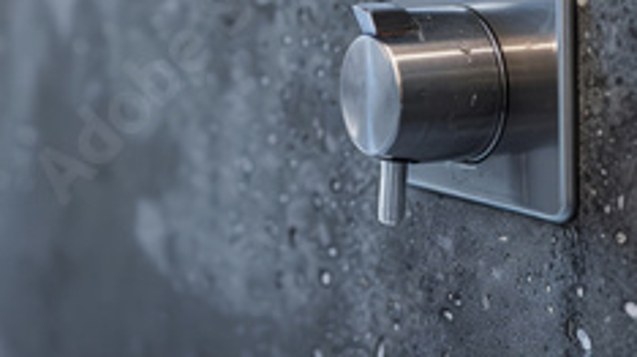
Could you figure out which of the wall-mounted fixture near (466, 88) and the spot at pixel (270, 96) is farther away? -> the spot at pixel (270, 96)
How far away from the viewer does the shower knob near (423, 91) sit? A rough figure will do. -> approximately 546 millimetres
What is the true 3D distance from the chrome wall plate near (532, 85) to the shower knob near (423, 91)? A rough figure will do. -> approximately 45 millimetres
